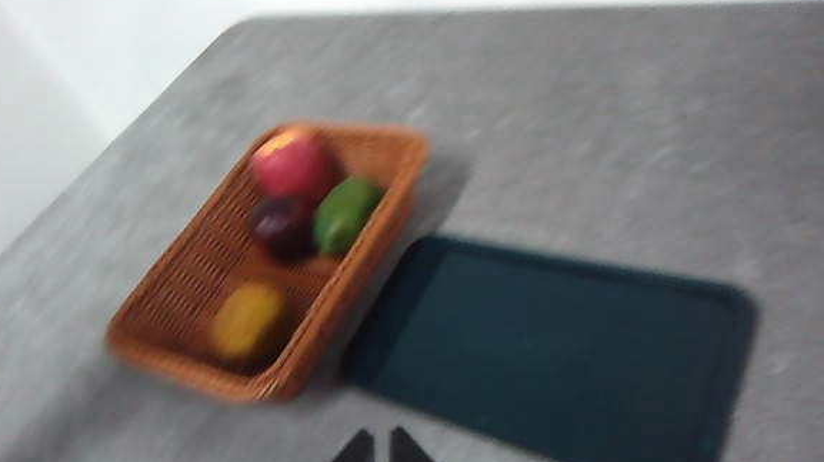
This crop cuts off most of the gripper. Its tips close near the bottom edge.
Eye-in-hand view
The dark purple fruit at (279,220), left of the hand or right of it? Going by the photo, left.
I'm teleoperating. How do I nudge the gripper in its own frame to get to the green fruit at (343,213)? You'd move 0.03 metres left, 0.06 metres down and 0.42 metres forward.
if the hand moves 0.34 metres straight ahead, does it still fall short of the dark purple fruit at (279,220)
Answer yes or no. Yes
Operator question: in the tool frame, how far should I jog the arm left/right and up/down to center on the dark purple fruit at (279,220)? Shift 0.08 metres left and 0.07 metres down.
